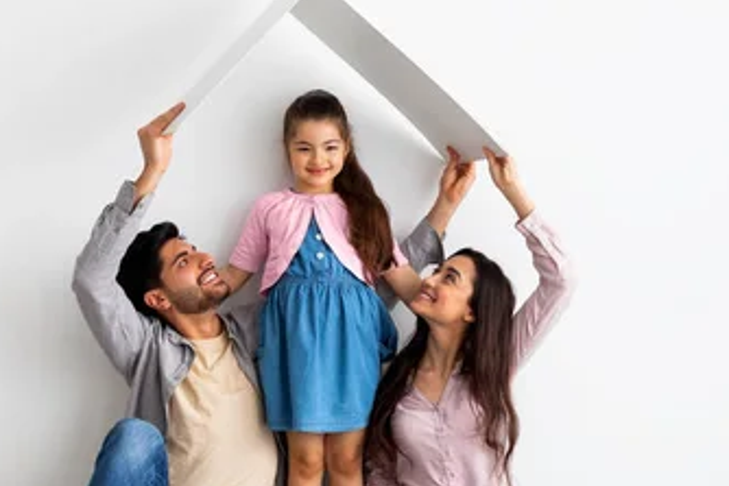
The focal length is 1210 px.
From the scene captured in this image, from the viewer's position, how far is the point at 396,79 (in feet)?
7.40

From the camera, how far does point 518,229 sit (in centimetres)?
224

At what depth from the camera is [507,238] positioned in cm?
244

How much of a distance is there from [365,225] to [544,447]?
0.59 metres

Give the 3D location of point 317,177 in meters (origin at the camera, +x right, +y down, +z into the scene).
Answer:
(-0.09, -0.12, 2.30)

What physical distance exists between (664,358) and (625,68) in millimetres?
591

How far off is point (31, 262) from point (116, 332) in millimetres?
296

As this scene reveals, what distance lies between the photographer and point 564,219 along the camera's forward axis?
96.3 inches

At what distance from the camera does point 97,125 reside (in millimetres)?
2380

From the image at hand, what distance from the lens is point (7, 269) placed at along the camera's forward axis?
236 cm

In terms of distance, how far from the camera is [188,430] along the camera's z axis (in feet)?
7.31

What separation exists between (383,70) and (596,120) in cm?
48

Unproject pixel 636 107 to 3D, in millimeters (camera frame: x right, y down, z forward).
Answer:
(544, -270, 2464)

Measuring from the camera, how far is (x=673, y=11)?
97.2 inches

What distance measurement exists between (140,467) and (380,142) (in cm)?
86

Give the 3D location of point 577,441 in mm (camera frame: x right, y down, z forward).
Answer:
(432, 404, 2453)

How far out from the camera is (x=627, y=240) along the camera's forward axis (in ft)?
8.08

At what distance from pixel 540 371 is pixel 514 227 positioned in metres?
0.30
